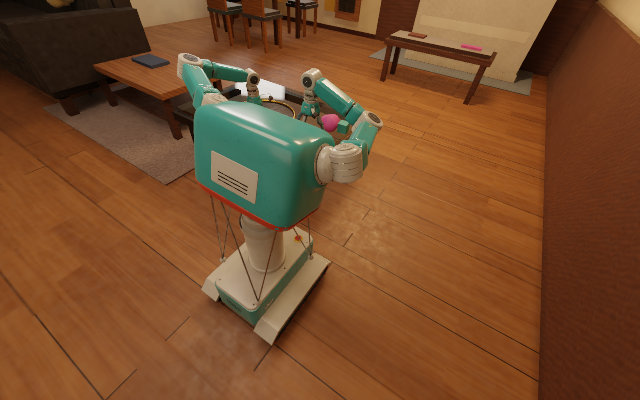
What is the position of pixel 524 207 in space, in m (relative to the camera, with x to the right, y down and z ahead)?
(1.506, 0.055, 1.942)

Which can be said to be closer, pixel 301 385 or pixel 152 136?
pixel 301 385

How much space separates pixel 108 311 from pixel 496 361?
182.2 cm

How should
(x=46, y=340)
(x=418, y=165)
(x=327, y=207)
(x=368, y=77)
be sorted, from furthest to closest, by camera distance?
(x=368, y=77) → (x=418, y=165) → (x=327, y=207) → (x=46, y=340)

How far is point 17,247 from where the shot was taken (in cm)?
147.5

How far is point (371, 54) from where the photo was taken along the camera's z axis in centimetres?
444.2

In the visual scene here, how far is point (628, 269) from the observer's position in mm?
975

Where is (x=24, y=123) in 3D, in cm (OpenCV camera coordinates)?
(-265.5, -68.7, 236.9)

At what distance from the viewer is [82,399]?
102.1cm

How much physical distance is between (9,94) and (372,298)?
4.088 m

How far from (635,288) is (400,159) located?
5.181 ft

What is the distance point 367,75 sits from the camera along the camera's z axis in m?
3.719

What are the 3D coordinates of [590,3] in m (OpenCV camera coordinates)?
(3.571, -2.594, 3.480)

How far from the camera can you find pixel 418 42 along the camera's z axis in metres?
3.116

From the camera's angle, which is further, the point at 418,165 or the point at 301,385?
the point at 418,165

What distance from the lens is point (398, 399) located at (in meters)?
1.076

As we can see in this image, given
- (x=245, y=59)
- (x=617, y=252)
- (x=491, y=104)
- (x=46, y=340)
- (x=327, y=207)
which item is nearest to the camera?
(x=617, y=252)

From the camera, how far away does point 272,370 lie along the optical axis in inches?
44.24

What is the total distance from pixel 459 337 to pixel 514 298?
43.2 cm

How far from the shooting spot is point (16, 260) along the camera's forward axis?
1.419m

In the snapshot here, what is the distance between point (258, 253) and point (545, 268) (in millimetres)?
1630

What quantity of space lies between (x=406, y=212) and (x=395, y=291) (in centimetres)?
61.9

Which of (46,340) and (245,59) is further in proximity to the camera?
(245,59)
